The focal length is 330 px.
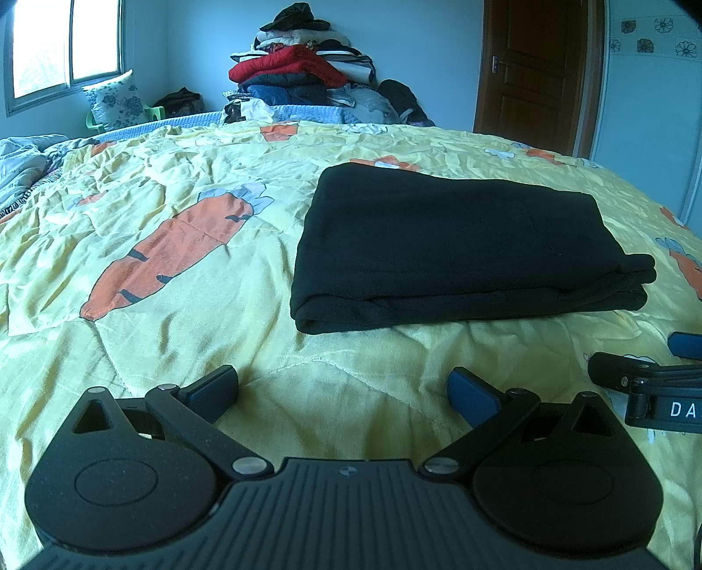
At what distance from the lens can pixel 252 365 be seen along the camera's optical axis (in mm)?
147

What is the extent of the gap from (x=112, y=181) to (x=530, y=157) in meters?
0.743

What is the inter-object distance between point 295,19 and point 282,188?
6.312 ft

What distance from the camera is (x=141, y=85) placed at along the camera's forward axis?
179.7 centimetres

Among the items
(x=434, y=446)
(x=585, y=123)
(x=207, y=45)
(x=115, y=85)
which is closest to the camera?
(x=434, y=446)

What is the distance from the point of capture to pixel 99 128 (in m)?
1.348

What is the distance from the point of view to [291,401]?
0.133 metres

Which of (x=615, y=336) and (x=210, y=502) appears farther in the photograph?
(x=615, y=336)

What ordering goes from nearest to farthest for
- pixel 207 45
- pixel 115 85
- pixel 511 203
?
pixel 511 203
pixel 115 85
pixel 207 45

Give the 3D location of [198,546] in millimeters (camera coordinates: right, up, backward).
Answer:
(-23, -40, -35)

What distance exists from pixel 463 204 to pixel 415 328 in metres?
0.119

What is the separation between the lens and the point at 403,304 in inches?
6.39

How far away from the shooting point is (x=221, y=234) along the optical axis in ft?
0.814

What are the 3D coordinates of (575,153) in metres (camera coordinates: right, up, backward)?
(1.710, 1.047, -1.827)

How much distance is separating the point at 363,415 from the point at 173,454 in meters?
0.085

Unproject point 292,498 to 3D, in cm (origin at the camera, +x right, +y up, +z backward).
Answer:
(-1.0, -3.7, -5.0)

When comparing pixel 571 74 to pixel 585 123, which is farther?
pixel 571 74

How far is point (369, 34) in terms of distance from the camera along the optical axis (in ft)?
5.819

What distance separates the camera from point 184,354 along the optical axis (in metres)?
0.148

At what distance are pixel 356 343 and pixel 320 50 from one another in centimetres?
206.7

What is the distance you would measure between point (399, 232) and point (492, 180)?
0.134 meters

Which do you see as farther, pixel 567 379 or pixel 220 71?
pixel 220 71

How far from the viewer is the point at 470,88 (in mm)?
1907
